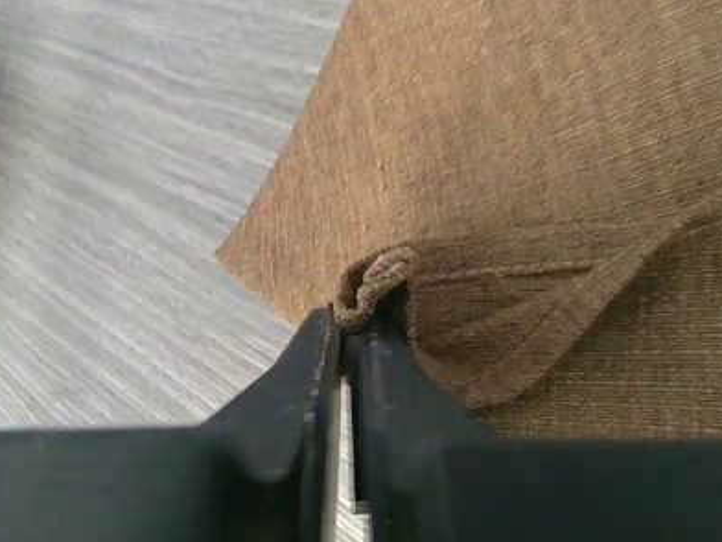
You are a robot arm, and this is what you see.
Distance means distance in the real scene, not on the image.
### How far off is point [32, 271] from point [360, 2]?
19.9 cm

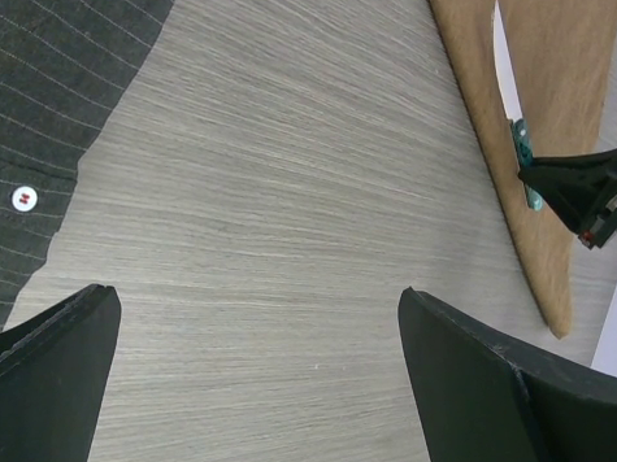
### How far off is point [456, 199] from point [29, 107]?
39.0 cm

